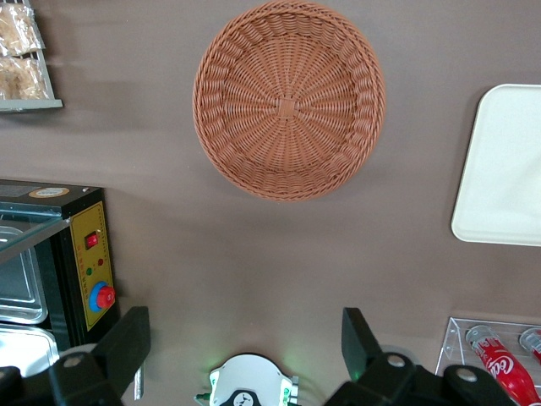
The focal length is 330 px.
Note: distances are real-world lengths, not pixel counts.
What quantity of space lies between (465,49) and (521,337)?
0.551 metres

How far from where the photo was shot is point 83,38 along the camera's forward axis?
1.794ft

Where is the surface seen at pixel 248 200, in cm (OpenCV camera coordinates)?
(-4.6, -1.4, 61.2)

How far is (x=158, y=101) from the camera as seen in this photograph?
1.866 ft

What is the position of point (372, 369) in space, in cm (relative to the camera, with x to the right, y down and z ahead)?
(3.1, 5.0, 10.2)

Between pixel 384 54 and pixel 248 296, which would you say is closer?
pixel 384 54

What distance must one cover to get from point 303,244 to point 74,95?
19.47 inches

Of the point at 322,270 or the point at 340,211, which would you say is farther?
the point at 322,270

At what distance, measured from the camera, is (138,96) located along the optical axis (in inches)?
22.41

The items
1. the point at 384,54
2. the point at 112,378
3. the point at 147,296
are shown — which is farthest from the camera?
the point at 147,296

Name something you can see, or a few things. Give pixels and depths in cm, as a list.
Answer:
- red button (92, 240): 59.8 cm
- basket (289, 101): 54.0 cm
- tray (507, 169): 54.9 cm

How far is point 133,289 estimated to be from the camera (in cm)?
70.3

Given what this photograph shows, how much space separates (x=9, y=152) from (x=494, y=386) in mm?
795

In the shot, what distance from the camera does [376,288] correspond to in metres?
0.647

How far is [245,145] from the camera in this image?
1.878ft

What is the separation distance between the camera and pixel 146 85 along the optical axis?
1.842 ft

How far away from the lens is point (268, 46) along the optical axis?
51.7cm

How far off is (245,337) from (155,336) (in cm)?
20.7
